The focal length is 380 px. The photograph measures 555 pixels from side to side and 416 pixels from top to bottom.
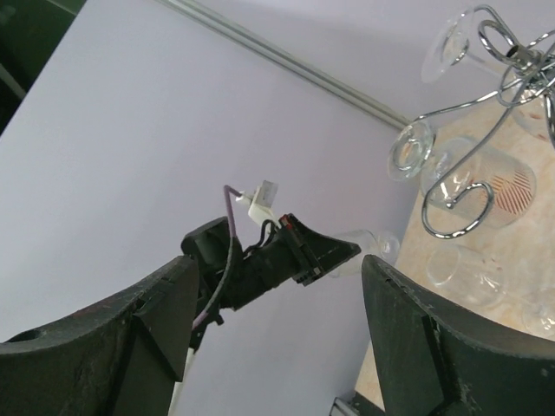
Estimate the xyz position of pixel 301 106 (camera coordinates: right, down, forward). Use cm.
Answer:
(6.3, -26.4, 97.4)

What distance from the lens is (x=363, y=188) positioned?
0.99 meters

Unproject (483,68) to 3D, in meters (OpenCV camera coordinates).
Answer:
(0.428, -0.289, 0.762)

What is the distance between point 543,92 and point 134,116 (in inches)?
32.02

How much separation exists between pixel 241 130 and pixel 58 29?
4.121ft

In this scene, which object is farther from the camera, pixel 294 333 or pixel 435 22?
pixel 294 333

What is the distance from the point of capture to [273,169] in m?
0.93

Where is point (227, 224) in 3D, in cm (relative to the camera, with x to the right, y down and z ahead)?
(-6.4, 2.1, 48.8)

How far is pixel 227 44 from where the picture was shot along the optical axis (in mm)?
940

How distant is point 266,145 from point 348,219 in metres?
0.28

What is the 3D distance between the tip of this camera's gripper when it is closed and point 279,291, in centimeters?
76.6

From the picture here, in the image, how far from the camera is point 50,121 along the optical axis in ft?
2.67

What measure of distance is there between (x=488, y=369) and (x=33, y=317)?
2.947 ft

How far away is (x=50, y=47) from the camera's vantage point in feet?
5.93

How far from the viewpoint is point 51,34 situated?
1693mm

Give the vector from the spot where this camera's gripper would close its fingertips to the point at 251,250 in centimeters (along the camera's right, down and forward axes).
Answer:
(-3.5, 3.8, 37.0)

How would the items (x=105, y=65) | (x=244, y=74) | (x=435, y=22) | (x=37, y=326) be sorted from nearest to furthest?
(x=435, y=22) < (x=37, y=326) < (x=105, y=65) < (x=244, y=74)

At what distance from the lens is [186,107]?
894 millimetres

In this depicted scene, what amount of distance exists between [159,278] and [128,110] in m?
0.84

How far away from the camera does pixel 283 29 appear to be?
0.88m

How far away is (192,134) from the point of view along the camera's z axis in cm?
89.0

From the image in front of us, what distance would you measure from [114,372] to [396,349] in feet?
0.23

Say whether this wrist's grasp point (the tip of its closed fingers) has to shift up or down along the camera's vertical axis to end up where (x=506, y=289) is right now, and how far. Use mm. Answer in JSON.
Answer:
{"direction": "down", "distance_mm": 107}

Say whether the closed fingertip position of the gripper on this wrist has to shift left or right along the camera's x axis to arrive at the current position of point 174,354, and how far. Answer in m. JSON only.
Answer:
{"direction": "left", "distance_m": 0.032}

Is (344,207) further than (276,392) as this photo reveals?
Yes

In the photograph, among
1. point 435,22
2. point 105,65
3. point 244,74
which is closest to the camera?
point 435,22

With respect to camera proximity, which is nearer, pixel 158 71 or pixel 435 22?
pixel 435 22
